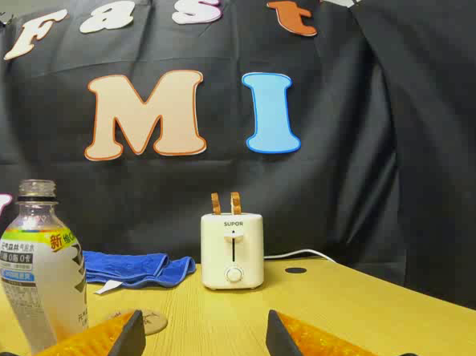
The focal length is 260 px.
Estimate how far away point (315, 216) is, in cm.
79.9
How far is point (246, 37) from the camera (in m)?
0.769
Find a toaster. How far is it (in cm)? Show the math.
Location: (233, 250)
Opposite edges: (200, 241), (263, 241)
Apparent size = 263 - 200 = 63 px
Real size ≈ 13.4 cm
Distance from the camera = focal length * real size / apparent size = 260 * 13.4 / 63 = 55.3 cm
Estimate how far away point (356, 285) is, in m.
0.479
